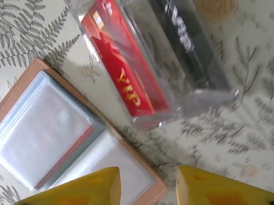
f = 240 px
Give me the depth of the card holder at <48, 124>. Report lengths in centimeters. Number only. 20.4
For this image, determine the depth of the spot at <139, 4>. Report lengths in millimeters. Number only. 178
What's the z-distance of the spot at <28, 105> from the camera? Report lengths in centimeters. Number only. 20.4
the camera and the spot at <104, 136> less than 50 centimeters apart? Yes
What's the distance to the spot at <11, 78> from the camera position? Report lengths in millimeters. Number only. 216
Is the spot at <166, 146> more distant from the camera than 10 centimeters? Yes
